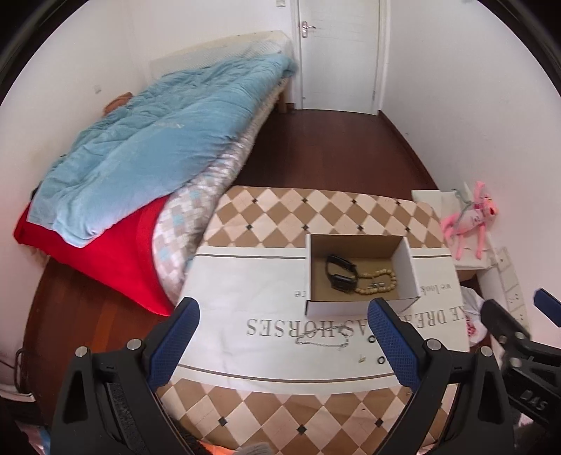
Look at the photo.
Point (384, 68) has a depth from the camera of 1.51 m.
The camera sees point (445, 116) at a depth of 0.84 m.
Between point (330, 112) and point (127, 135), the nearer to the camera turns out to be point (127, 135).
Between point (433, 327) and point (401, 327), the greater distance from the camera belongs to point (433, 327).
Along the camera's viewing axis, point (159, 362) is 0.06 m out.
Going straight from point (384, 68) to point (127, 135) covers 2.31 m.
The direct distance between point (330, 112) and point (445, 116) works out to 1.39 m.
